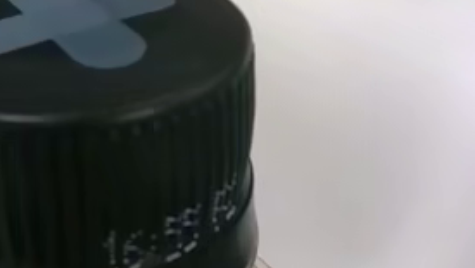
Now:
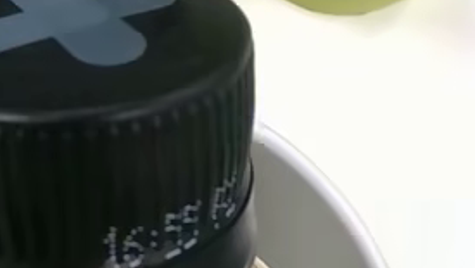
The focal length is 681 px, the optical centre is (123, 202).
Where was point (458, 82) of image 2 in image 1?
out of view
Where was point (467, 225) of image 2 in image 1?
[414, 57]
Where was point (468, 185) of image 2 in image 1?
[420, 26]
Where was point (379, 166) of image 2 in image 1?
out of view
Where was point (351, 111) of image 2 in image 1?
out of view
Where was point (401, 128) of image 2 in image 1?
out of view
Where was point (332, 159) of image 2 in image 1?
out of view
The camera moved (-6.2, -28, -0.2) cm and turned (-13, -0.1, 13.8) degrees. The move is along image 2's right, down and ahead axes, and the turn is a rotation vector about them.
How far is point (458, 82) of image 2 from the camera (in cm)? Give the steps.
Match in image 1: out of view, so can't triangulate
Depth ≈ 46.1 cm
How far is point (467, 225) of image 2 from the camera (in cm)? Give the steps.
Match in image 1: (414, 57)
Lens distortion: small
With the camera's turn undone = (414, 57) rotated by (13, 0.1, -13.8) degrees = (376, -189)
Parallax in y = -189 − 225 = -414 px
Pixels from centre = -189 − 202 = -391 px
Depth = (focal length × move down − pixels from centre × move ahead) ÷ parallax = (681 × (-28) − (-391) × (-0.2)) ÷ (-414) = (-19068 − 78.2) ÷ (-414) = -19146.2 ÷ (-414) = 46.2 cm
